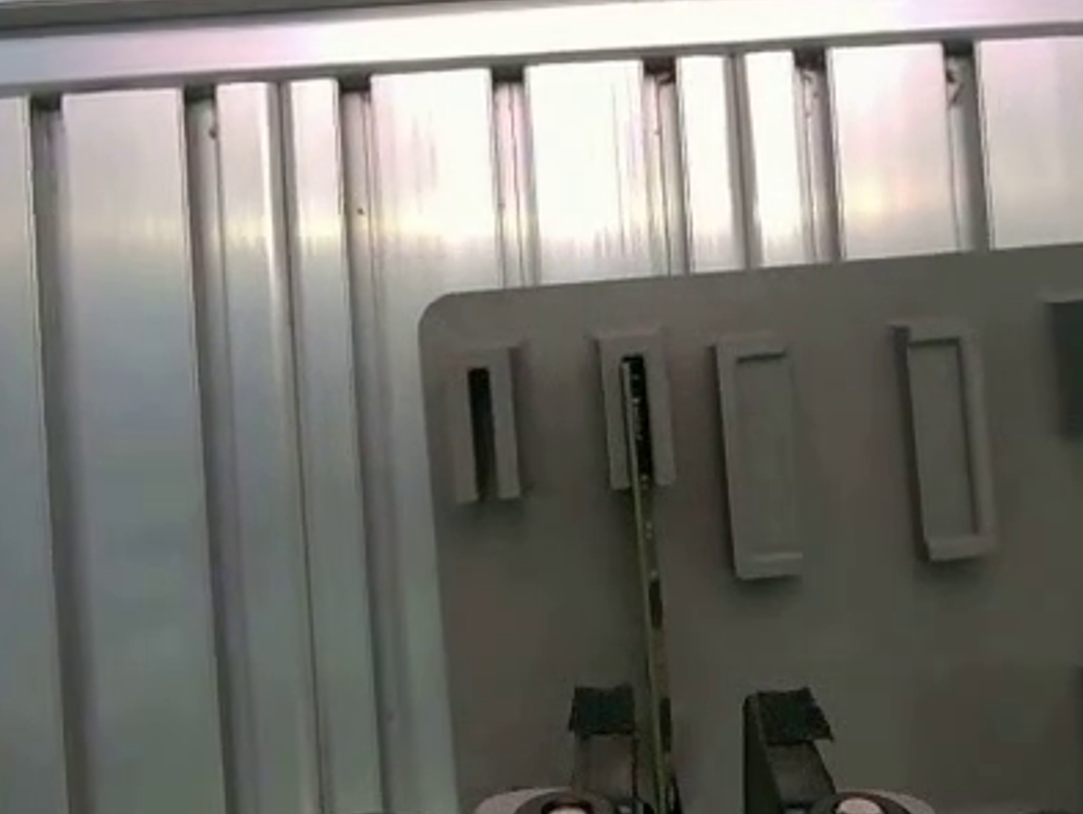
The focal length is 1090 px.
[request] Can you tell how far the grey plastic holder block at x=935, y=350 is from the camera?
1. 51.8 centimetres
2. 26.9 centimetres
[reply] 2. 26.9 centimetres
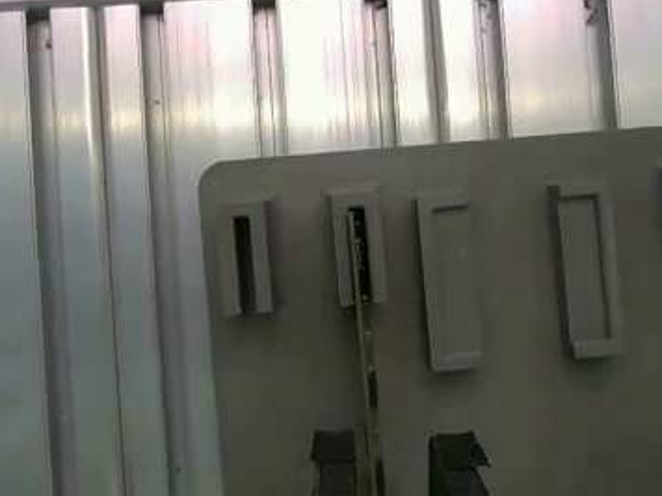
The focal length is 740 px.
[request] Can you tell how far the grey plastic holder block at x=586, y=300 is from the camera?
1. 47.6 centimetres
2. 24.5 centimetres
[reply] 2. 24.5 centimetres
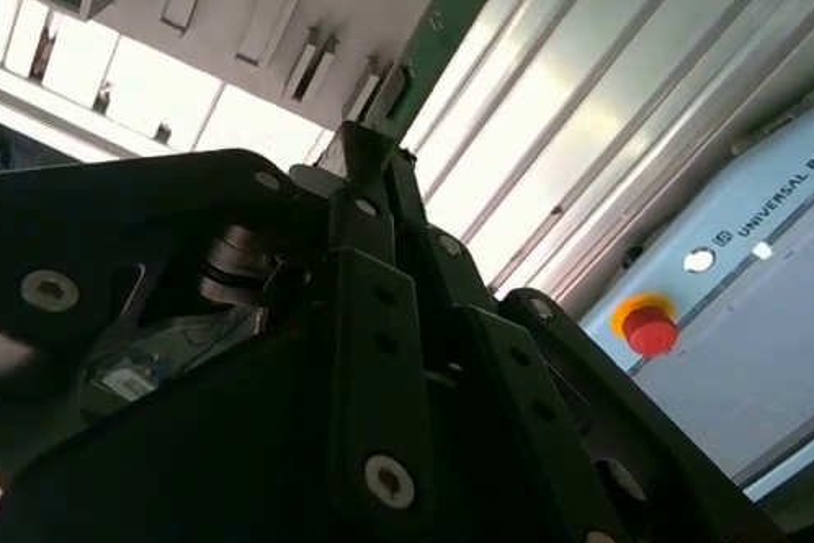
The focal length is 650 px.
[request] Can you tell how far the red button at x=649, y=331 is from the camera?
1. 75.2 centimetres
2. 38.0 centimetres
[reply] 2. 38.0 centimetres
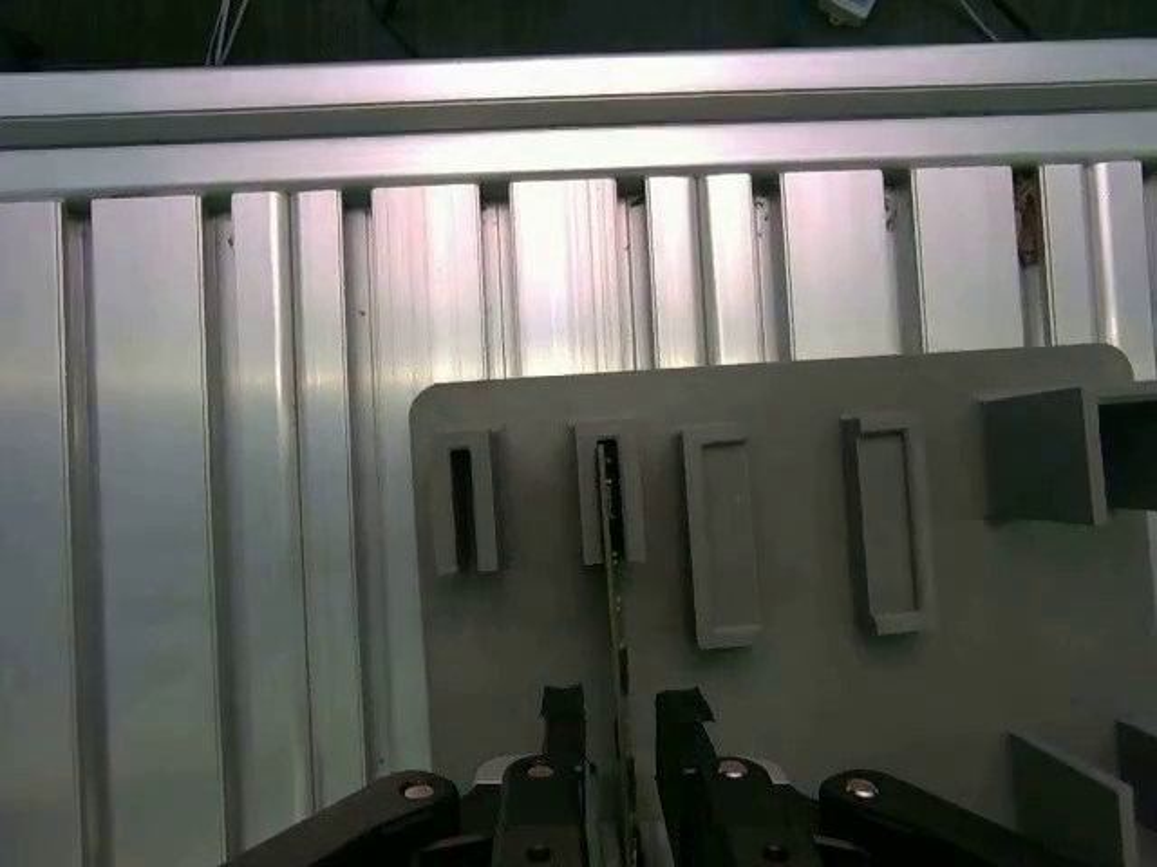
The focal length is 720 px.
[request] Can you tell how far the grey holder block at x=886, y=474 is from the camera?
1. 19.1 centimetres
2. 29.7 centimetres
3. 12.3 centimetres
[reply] 1. 19.1 centimetres
